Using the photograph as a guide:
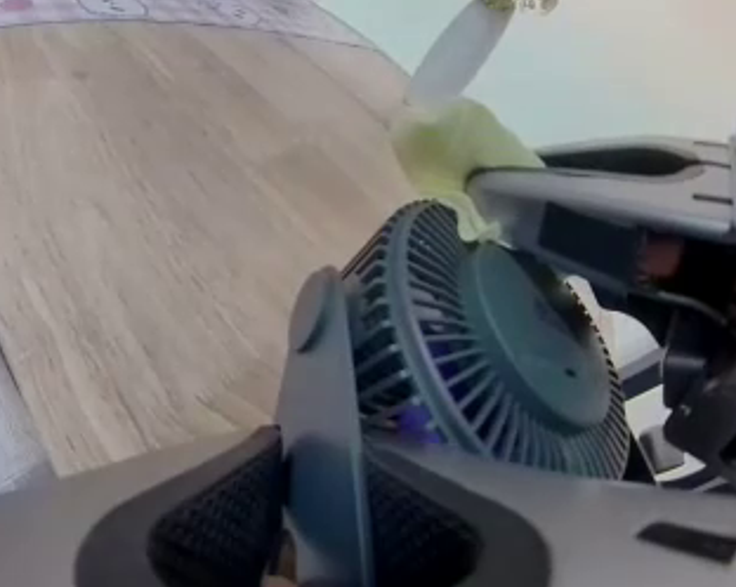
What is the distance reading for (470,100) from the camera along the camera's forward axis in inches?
5.49

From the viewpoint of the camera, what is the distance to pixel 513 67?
2.765ft

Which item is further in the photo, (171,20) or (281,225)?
(171,20)

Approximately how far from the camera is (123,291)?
135 millimetres

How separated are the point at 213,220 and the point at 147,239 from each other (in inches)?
1.58

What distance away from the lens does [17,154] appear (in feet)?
0.419

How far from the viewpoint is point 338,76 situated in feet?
1.367

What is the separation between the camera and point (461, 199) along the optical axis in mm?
157

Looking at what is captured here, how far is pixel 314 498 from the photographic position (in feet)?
0.328

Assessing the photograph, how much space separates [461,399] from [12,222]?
0.202 meters

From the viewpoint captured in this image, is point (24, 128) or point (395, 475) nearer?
point (395, 475)

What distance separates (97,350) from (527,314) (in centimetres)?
16.4

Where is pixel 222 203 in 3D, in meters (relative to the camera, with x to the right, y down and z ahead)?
(-0.085, -0.053, 0.194)

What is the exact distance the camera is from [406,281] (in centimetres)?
12.2

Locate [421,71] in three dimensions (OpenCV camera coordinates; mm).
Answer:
(85, -316, 459)

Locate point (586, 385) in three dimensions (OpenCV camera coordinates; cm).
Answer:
(8.9, 3.8, 13.7)

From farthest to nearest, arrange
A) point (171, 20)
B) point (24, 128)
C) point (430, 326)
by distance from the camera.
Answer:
point (171, 20) → point (24, 128) → point (430, 326)

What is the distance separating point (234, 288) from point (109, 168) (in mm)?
103

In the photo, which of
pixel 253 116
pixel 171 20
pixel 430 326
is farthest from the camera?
pixel 171 20

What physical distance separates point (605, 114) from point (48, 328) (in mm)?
1100

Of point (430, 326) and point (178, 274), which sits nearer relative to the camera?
point (430, 326)

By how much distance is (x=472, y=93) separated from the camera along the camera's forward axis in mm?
927

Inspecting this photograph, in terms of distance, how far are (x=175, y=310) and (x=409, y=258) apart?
105 mm
